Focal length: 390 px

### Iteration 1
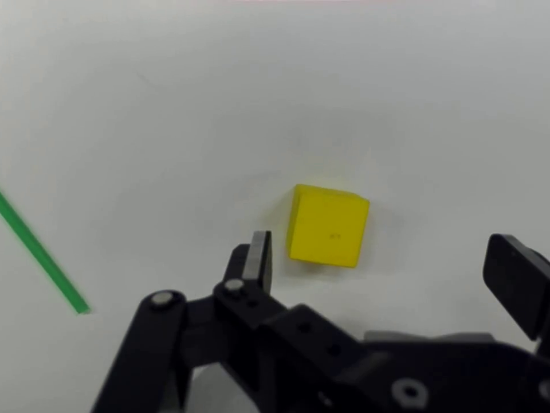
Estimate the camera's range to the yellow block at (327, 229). 270 mm
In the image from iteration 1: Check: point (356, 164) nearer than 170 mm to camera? no
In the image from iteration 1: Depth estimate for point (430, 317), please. 331 mm

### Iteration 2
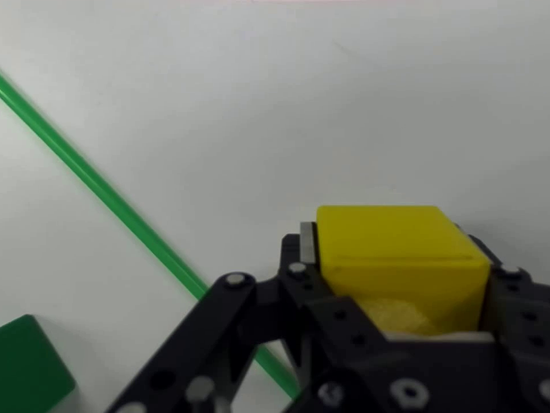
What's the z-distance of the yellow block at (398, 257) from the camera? 121 mm
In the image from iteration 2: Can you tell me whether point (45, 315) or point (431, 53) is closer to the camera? point (431, 53)
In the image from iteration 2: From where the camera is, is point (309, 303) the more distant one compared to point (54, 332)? no

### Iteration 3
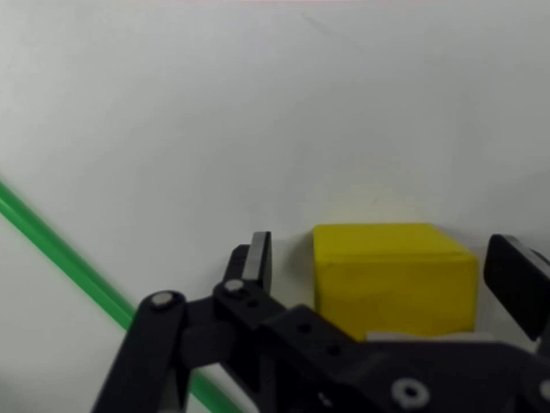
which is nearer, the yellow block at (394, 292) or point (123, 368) point (123, 368)
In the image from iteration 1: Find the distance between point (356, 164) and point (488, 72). 129 mm
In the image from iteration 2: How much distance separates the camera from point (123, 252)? 222 mm
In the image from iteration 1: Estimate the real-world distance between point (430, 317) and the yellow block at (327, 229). 140 mm
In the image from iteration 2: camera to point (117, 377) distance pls 228 mm
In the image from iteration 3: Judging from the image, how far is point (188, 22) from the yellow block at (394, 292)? 129 mm
